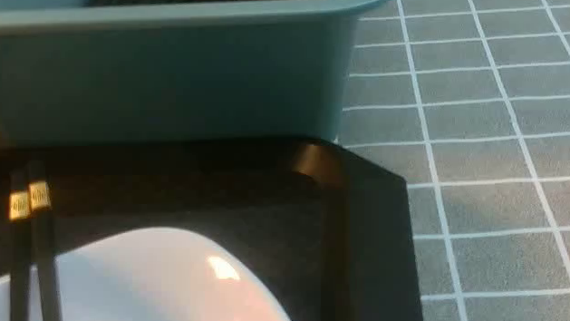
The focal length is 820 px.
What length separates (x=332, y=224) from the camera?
36.6 centimetres

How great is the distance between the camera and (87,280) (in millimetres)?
314

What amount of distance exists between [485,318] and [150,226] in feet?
0.525

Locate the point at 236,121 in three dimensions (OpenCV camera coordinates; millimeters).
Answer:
(-24, -19, 412)

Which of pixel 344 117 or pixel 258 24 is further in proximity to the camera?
pixel 344 117

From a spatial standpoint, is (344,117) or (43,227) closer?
(43,227)

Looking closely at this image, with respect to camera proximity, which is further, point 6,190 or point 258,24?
point 6,190

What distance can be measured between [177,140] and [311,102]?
0.073 meters

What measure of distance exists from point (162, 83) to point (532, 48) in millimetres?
237

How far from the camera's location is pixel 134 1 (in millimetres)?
573

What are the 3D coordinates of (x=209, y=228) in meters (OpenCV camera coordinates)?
(-0.034, 0.031, 0.378)

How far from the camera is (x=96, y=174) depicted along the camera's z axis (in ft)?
1.380

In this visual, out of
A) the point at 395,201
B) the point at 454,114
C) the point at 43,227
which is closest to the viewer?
the point at 395,201

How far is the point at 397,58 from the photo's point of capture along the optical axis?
50.6 centimetres

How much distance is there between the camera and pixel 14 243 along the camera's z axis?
0.371m

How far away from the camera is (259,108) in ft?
1.326

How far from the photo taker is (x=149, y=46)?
14.71 inches

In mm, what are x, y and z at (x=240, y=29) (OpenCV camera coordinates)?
(-19, -56, 363)

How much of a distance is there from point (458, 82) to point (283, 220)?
0.520ft

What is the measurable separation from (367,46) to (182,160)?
165 mm

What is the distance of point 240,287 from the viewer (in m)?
0.297

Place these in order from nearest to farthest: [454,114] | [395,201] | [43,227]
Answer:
1. [395,201]
2. [43,227]
3. [454,114]

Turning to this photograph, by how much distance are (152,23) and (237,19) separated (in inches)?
1.38
